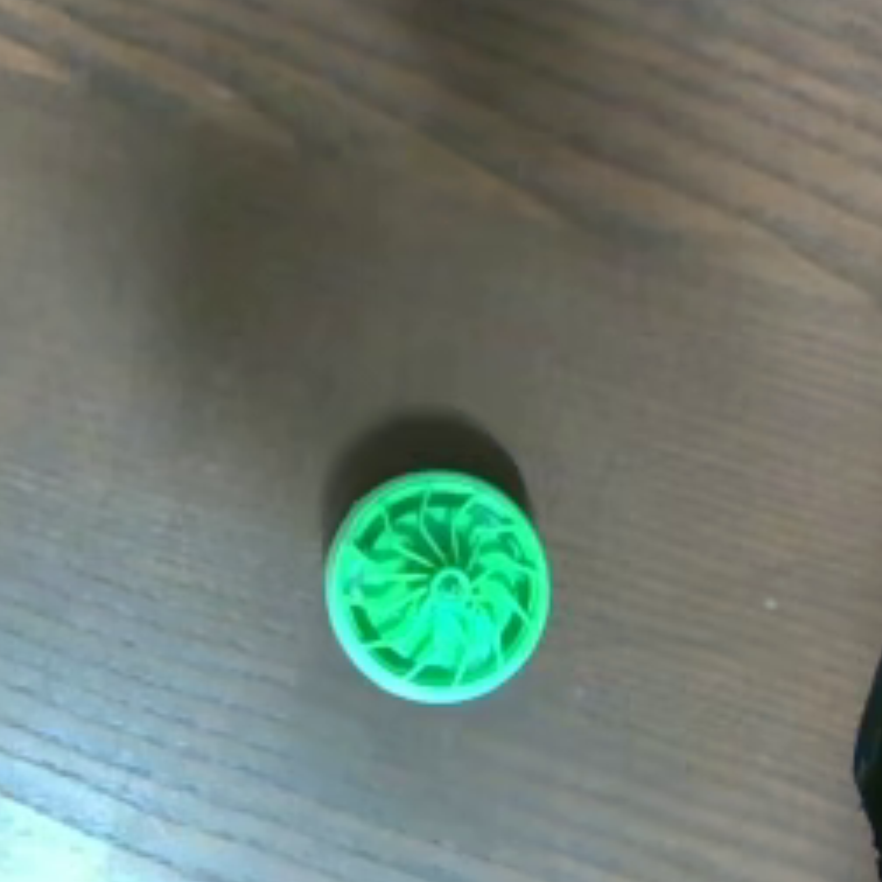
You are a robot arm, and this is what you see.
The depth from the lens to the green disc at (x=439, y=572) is 25.7 cm.
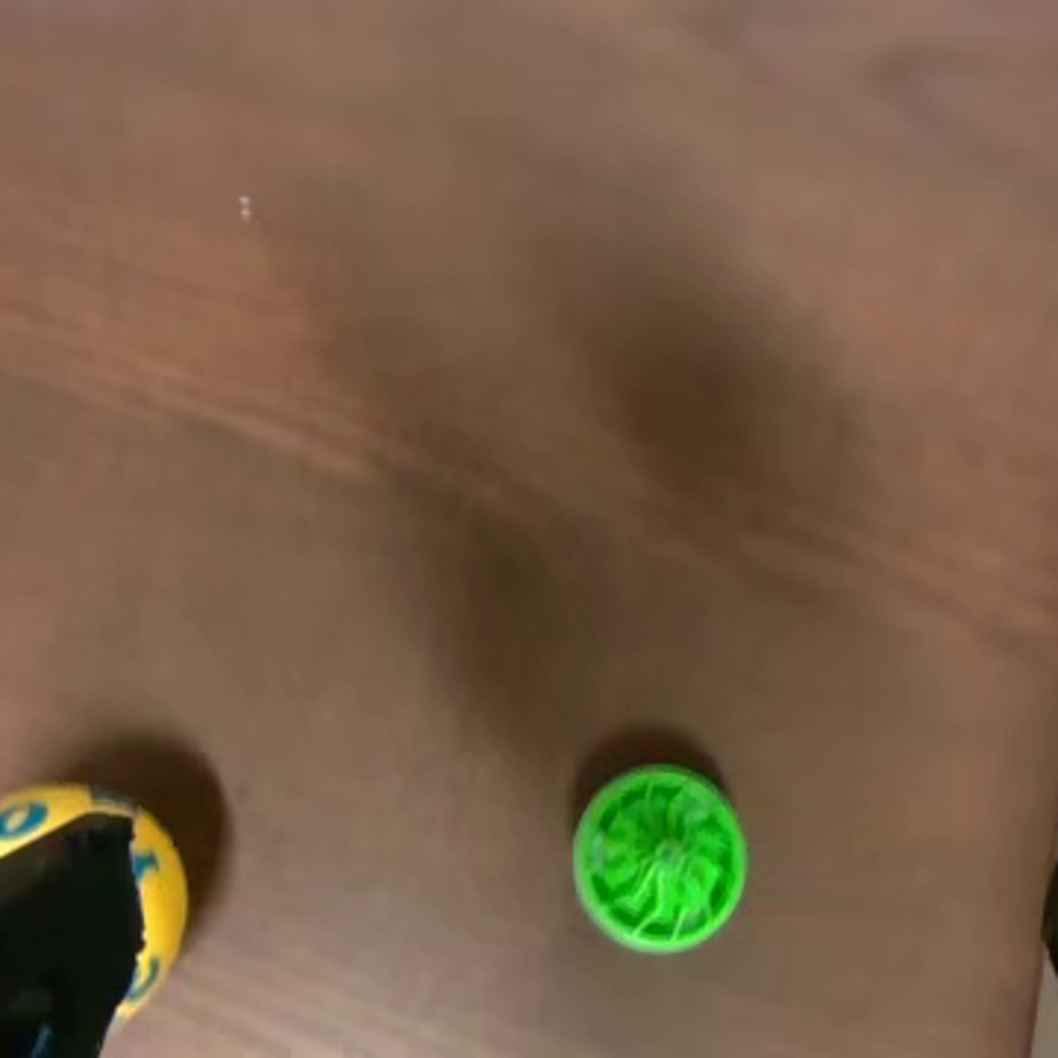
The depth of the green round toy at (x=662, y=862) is 28.1 cm.
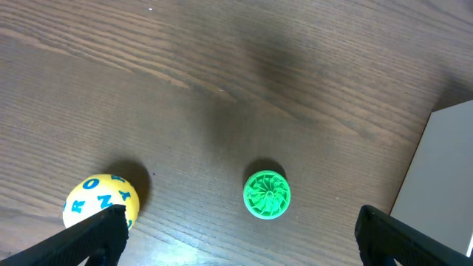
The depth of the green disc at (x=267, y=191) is 25.7 cm.
